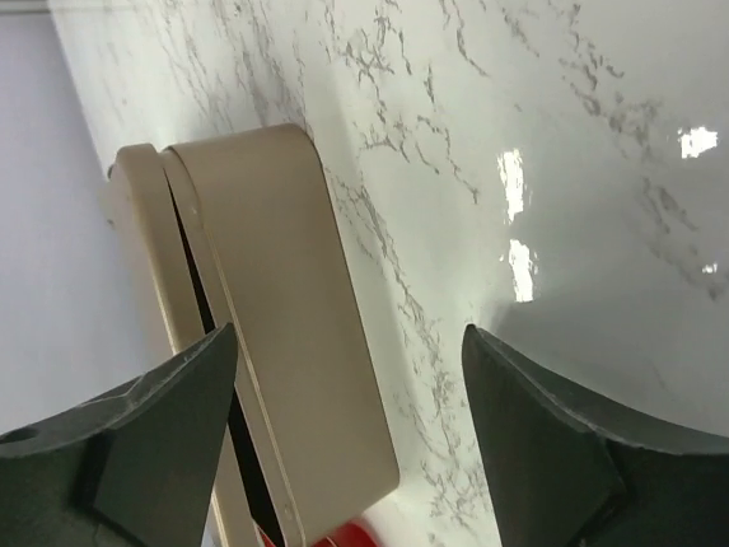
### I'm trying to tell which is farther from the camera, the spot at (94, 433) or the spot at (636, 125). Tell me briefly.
The spot at (636, 125) is further.

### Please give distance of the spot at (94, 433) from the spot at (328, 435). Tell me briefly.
Straight line: 0.148 m.

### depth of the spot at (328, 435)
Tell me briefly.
Roughly 0.212 m from the viewpoint.

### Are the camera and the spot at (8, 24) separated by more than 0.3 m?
Yes.

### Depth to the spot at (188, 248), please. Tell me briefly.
Roughly 0.179 m.

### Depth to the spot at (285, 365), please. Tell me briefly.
Looks like 0.200 m.

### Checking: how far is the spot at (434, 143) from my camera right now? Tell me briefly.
It's about 0.147 m away.

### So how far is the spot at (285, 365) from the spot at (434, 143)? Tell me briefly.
Estimated: 0.106 m.

